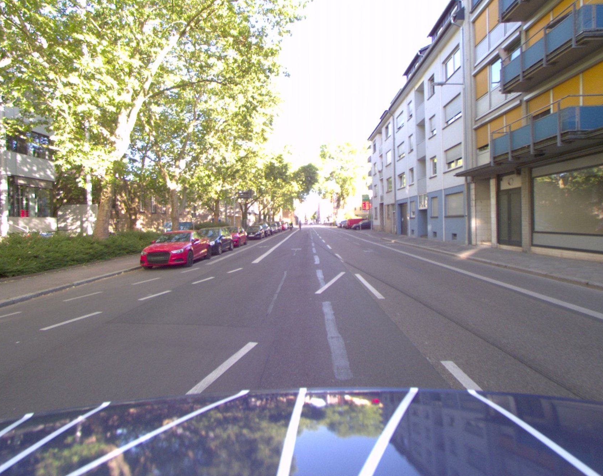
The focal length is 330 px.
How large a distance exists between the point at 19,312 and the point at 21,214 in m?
23.9

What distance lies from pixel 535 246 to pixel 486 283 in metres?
5.83

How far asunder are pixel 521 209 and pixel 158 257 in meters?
14.4

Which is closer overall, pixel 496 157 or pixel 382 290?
pixel 382 290

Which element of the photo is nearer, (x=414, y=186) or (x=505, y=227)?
(x=505, y=227)

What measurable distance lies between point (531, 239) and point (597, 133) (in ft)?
17.3

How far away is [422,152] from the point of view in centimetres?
2461

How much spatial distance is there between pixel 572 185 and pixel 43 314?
17.2 m

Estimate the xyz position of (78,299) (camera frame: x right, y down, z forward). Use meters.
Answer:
(-5.52, 1.50, 8.24)

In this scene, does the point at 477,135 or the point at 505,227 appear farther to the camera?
the point at 477,135

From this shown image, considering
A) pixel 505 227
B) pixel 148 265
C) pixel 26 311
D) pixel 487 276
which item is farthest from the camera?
pixel 505 227

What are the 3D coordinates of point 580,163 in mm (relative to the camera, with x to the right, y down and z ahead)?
(8934, -2391, 10315)

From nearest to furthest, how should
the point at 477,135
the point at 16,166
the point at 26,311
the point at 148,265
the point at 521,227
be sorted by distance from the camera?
the point at 26,311, the point at 148,265, the point at 521,227, the point at 477,135, the point at 16,166

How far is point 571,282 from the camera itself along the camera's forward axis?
8141 millimetres

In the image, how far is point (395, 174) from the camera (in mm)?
32050

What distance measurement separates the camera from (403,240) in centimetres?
2438

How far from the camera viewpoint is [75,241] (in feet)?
46.8

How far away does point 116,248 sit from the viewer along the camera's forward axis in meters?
14.8

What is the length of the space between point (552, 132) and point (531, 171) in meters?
3.53

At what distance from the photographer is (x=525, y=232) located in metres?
13.0

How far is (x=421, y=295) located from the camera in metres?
7.26

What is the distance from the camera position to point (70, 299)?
836cm

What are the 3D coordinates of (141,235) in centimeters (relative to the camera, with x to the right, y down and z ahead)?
(-927, -18, 1911)
